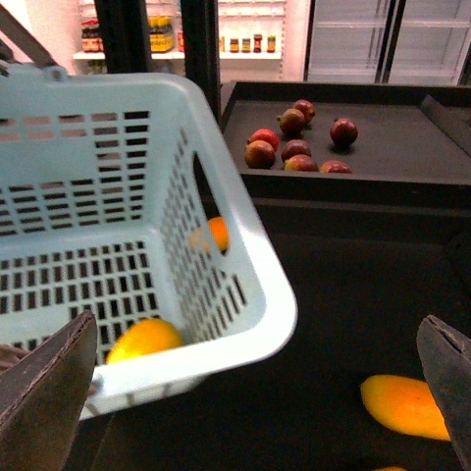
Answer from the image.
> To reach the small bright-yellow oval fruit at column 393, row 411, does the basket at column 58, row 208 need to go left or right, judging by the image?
right
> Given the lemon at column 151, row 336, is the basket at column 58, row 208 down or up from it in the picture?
up
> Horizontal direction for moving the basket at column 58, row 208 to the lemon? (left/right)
right
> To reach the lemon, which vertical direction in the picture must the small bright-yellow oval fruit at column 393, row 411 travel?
up
